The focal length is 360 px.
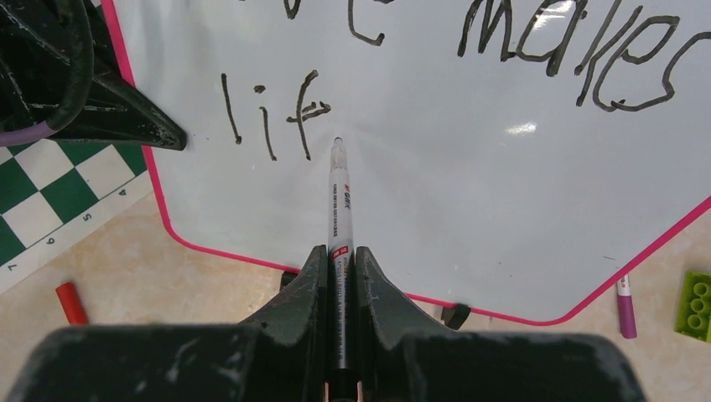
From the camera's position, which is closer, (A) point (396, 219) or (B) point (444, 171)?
(B) point (444, 171)

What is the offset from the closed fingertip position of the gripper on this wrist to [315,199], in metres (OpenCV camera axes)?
(-0.024, -0.023, 0.106)

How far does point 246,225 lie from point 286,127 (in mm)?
103

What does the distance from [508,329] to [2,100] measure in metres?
0.418

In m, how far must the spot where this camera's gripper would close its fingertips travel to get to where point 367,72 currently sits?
0.097

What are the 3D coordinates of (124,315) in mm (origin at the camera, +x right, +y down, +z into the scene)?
(-208, 100, 322)

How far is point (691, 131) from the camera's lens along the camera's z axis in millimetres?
184

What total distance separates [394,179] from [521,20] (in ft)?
0.363

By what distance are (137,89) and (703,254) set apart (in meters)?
0.524

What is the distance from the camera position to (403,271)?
0.976 feet

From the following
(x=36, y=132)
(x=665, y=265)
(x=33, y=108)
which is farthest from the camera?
(x=665, y=265)

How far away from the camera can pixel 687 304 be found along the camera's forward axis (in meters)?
0.360

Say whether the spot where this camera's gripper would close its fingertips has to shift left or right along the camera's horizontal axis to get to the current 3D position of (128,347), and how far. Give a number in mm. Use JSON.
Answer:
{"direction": "left", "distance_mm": 17}

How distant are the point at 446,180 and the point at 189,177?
177mm

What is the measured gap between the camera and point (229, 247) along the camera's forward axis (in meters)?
0.306

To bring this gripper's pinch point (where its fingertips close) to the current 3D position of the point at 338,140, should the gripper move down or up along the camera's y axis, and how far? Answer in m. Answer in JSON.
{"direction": "up", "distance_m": 0.056}

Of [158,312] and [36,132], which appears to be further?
[158,312]

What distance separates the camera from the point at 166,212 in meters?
0.284

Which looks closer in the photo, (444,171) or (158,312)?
(444,171)

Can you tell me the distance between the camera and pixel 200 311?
12.91 inches

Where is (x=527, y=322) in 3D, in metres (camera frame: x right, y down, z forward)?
(0.154, 0.106, 0.323)

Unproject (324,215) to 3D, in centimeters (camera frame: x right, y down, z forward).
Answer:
(-2.3, 0.9, 26.6)

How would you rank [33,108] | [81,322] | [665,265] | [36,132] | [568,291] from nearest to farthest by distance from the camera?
1. [36,132]
2. [33,108]
3. [568,291]
4. [81,322]
5. [665,265]

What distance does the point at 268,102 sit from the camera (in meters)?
0.206

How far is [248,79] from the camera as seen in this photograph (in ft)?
0.648

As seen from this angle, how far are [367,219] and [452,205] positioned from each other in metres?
0.060

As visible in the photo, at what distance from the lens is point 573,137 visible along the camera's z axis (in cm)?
19.6
